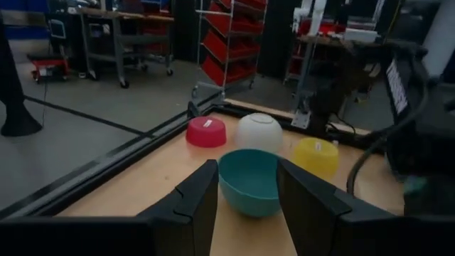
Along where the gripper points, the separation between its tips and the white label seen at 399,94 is 208mm.
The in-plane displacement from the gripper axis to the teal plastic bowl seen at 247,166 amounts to 26mm to the right and 180mm down.
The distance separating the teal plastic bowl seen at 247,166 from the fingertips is 379mm.
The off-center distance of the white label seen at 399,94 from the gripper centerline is 218mm to the right.
